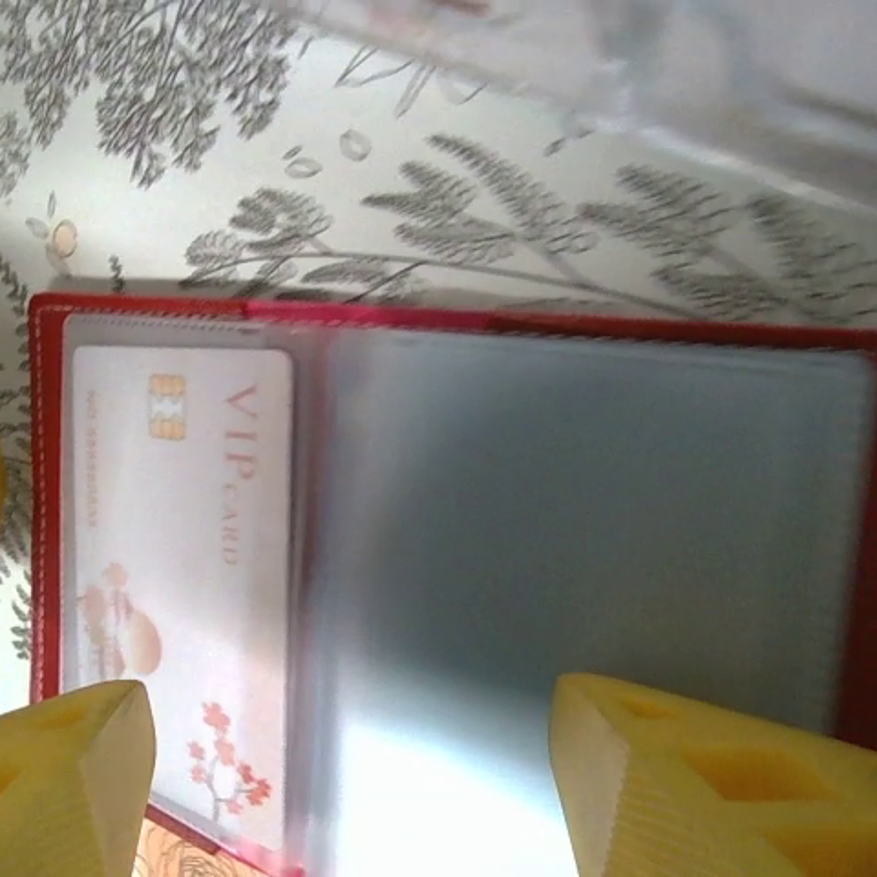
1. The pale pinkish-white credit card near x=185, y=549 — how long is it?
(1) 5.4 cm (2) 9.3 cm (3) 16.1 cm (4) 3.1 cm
(2) 9.3 cm
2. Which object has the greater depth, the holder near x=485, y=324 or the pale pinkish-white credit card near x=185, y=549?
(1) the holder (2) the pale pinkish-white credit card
(2) the pale pinkish-white credit card
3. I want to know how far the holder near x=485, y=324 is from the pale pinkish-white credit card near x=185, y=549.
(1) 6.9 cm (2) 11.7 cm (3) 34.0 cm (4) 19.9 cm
(1) 6.9 cm
